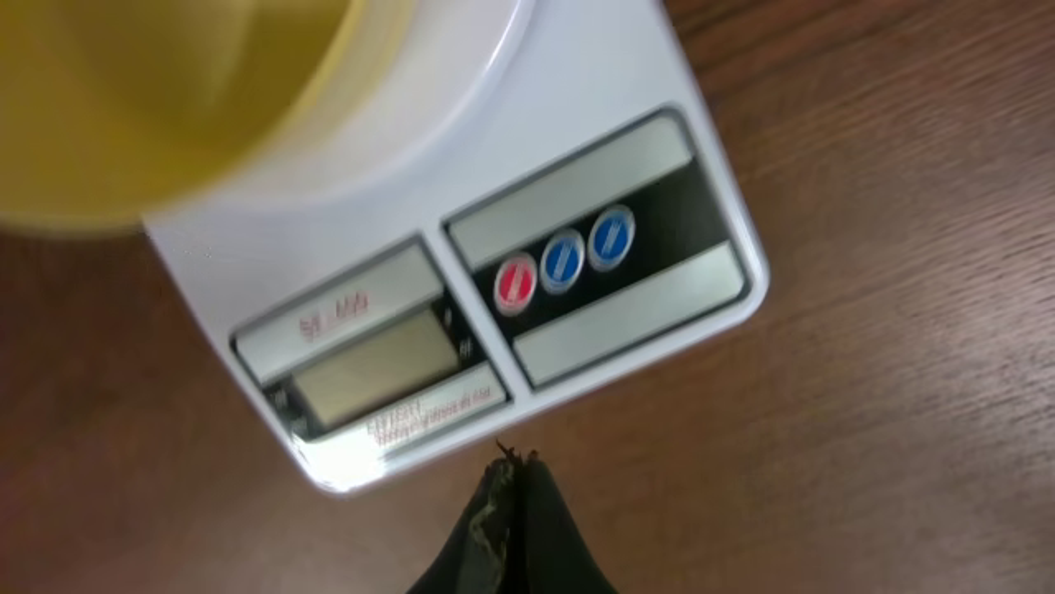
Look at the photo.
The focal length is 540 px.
Need to know how long the blue TARE button at (614, 228) is before moving on.
1.8 cm
Judging from the image, how far is the scale at (473, 258) from the blue TARE button at (614, 228)?
3.9 cm
What gripper opening do I need for the blue TARE button at (614, 228)?
1.1 cm
